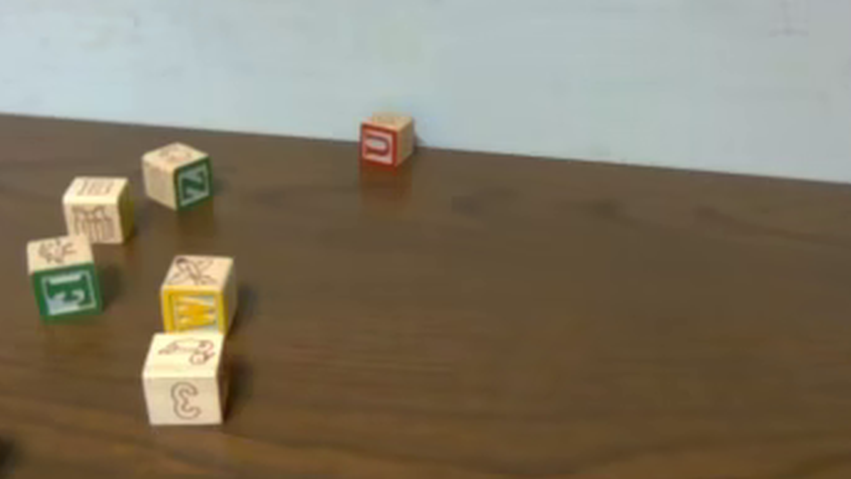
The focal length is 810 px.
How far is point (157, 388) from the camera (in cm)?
33.2
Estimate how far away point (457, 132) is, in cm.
60.6
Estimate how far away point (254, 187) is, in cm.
53.7
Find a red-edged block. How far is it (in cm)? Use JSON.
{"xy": [388, 137], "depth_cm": 56.2}
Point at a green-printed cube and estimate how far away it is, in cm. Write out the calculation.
Location: (63, 269)
Edge pixels: (58, 239), (70, 315)
Size in the image = √((70 − 58)² + (315 − 239)²) = 77 px
True size ≈ 3.8 cm
Depth = focal length × true size ÷ size in the image = 810 × 3.8 ÷ 77 = 40.0 cm
